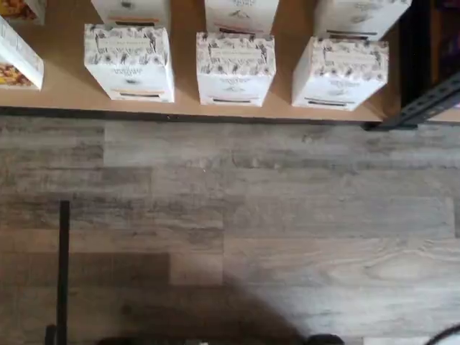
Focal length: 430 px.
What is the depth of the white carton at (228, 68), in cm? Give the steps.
Real size ≈ 12.0 cm
Edges: (197, 68), (275, 70)
Size in pixels = sqrt((275 - 197)^2 + (70 - 68)^2) = 78 px
Depth = focal length * real size / size in pixels = 430 * 12.0 / 78 = 66.2 cm
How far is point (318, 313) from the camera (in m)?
0.876
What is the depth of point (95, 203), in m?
0.878
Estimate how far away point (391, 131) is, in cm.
93.0
